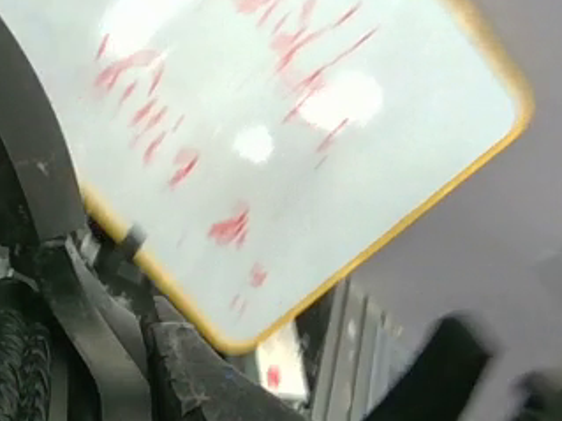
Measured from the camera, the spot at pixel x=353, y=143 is 0.565 metres away.
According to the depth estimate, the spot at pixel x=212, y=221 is 0.550 metres from the camera.
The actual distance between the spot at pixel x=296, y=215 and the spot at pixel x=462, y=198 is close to 0.205 metres.
